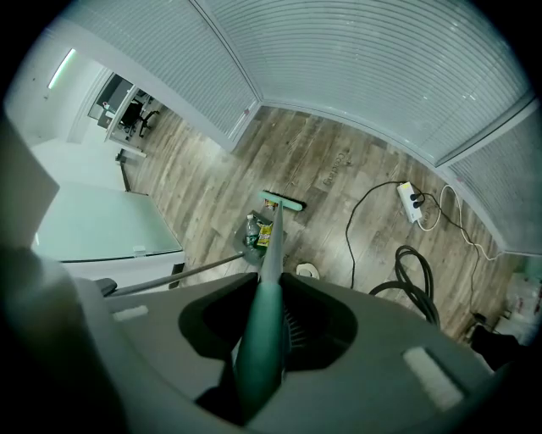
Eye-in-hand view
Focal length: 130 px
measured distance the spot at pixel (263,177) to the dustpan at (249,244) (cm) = 42.9
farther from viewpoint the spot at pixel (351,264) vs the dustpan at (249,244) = dustpan at (249,244)
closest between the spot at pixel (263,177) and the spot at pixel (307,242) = spot at pixel (307,242)
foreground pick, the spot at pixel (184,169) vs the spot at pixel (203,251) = spot at pixel (203,251)
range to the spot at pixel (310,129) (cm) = 73.0
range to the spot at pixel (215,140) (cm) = 75.4
